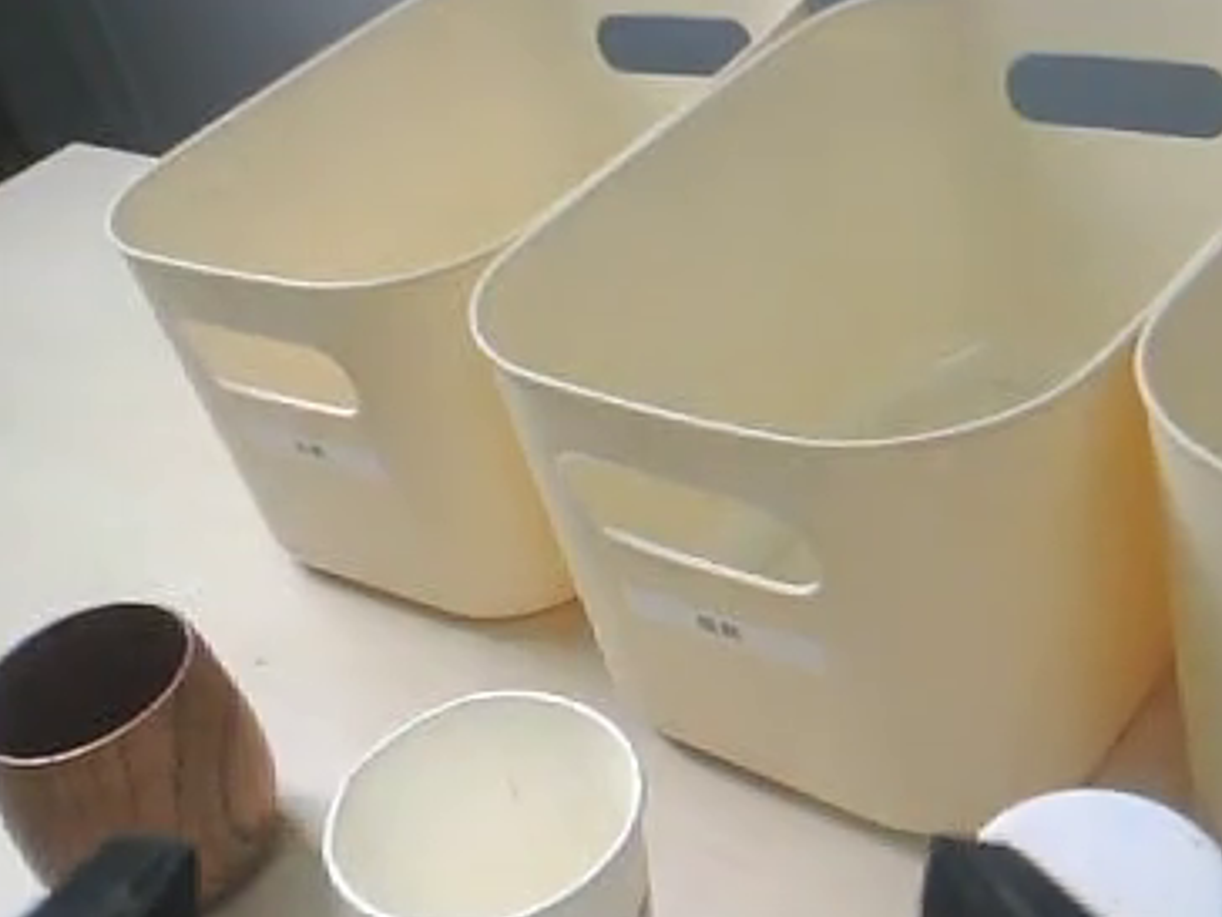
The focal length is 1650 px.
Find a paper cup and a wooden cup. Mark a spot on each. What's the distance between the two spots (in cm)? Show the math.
Paper cup: at (485, 834), depth ≈ 42.6 cm
Wooden cup: at (156, 764), depth ≈ 44.8 cm
Offset in the image plane ≈ 9.1 cm
Depth offset = 44.8 − 42.6 = 2.2 cm
Distance = √(offset in the image plane² + depth offset²) = √(9.1² + 2.2²) = 9.4 cm
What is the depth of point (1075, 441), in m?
0.36
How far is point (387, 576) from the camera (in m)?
0.58
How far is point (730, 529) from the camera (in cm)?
42.6
